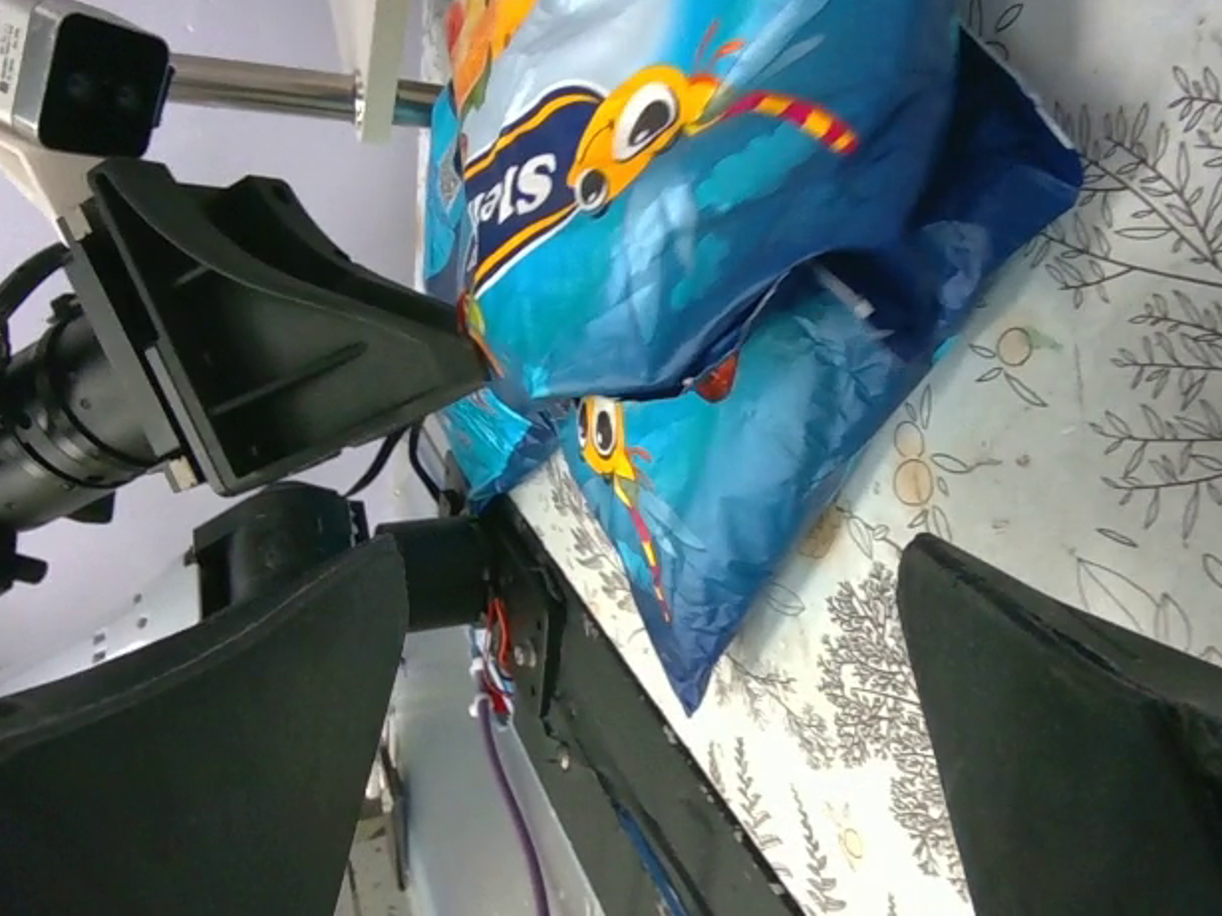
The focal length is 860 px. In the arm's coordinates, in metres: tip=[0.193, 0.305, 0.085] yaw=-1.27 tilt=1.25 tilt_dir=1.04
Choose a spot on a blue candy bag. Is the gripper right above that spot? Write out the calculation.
Blue candy bag: pixel (708, 477)
Where the gripper would land: (985, 516)
Offset right in the image ≈ -0.052 m
Offset up in the image ≈ 0.005 m
Image right, in the arm's axes = (cos(yaw), sin(yaw)) = (cos(-1.27), sin(-1.27)) = (0.296, -0.955)
Image up, in the arm's axes = (-sin(yaw), cos(yaw)) = (0.955, 0.296)
Move = offset right * image right + offset up * image up = -0.052 * (0.296, -0.955) + 0.005 * (0.955, 0.296) = (-0.011, 0.051) m
Goal = tip + move = (0.193, 0.305) + (-0.011, 0.051) = (0.182, 0.356) m
Distance to move = sqrt((-0.011)^2 + 0.051^2) = 0.052 m
Lined up (within 0.02 m)? 0.052 >= 0.02, so no
